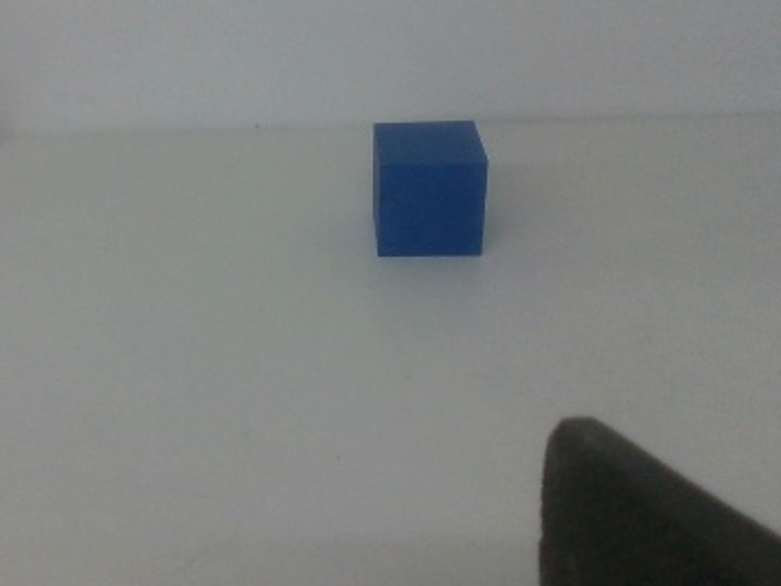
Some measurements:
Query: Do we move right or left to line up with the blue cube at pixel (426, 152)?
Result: right
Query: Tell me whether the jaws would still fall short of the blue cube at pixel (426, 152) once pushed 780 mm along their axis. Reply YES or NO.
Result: NO.
